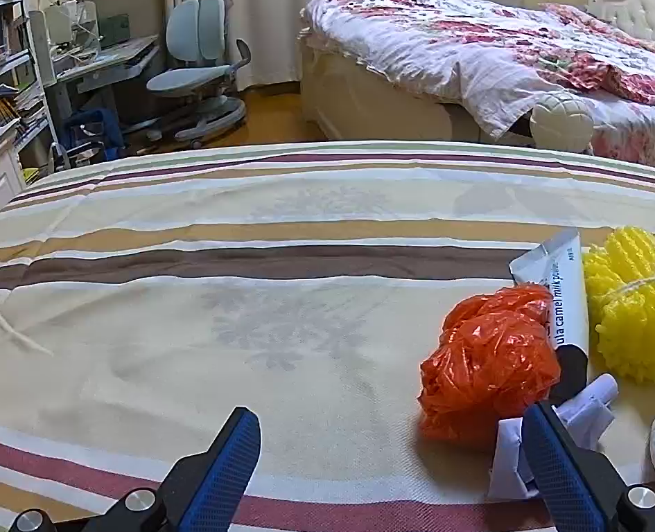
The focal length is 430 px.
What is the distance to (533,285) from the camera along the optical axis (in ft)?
0.525

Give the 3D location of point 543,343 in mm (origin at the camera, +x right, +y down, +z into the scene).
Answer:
(73, 26, 130)

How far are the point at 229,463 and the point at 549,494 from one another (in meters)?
0.078

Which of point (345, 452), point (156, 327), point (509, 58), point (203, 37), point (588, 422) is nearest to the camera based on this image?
point (588, 422)

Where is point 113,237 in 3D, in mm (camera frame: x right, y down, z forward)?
(-158, -23, 284)

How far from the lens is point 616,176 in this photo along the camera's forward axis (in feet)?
1.026

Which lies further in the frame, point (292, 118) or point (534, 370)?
point (292, 118)

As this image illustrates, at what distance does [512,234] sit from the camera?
0.815 feet

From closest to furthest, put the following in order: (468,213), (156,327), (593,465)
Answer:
(593,465) < (156,327) < (468,213)

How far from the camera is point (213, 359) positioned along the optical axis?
19.1 cm

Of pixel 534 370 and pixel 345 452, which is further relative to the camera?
pixel 345 452

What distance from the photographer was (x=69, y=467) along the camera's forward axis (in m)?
0.146

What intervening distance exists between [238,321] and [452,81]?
0.598 m

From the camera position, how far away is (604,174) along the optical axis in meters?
0.316

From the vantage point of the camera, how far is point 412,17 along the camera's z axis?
1.124m

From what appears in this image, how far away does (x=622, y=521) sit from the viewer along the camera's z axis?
56 mm

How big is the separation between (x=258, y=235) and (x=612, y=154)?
24.46 inches

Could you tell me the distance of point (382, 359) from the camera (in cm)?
18.2

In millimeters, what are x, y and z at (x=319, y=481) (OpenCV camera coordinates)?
(-5, 78, 140)

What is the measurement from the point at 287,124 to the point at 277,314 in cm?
215.6

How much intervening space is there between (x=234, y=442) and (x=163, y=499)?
2.6cm

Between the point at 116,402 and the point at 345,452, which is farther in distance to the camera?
the point at 116,402

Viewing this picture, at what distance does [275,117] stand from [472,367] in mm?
2385
